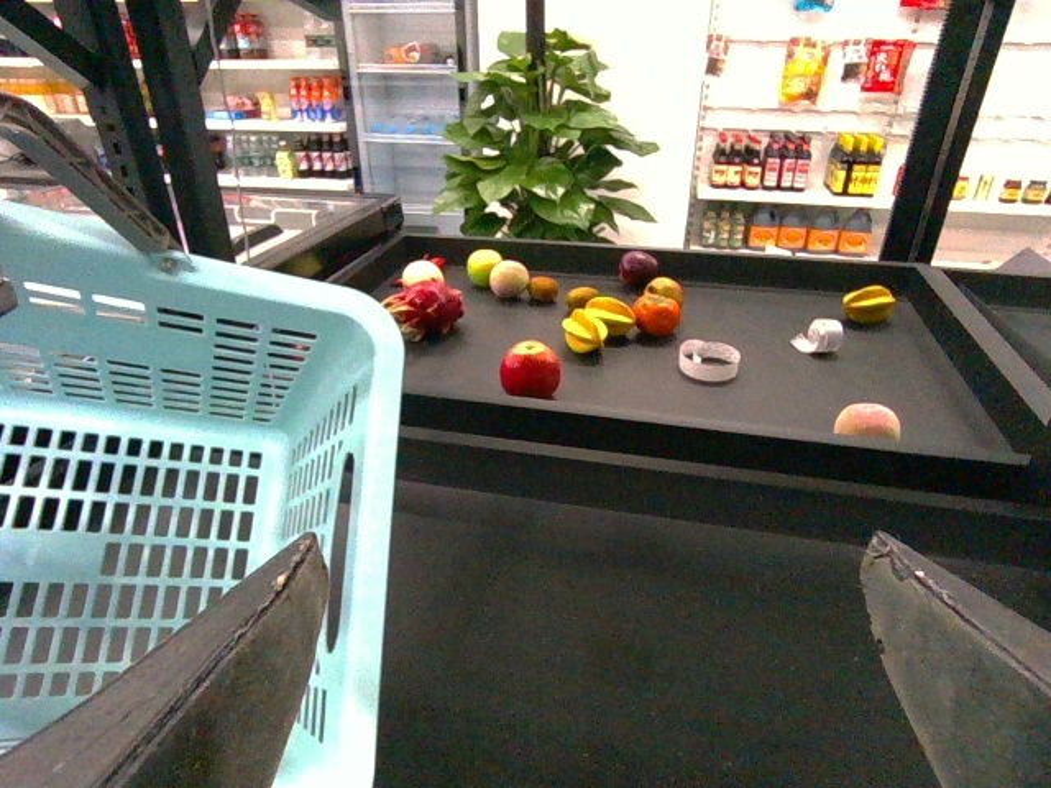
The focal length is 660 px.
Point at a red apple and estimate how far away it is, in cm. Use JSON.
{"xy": [529, 368], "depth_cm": 98.7}
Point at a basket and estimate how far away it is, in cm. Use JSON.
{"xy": [179, 493], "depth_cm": 45.8}
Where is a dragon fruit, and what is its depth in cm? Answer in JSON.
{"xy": [424, 307], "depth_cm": 117.7}
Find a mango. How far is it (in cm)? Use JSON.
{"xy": [871, 301], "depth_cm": 121.9}
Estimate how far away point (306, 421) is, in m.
0.44
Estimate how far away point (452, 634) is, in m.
0.62
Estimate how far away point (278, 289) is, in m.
0.34
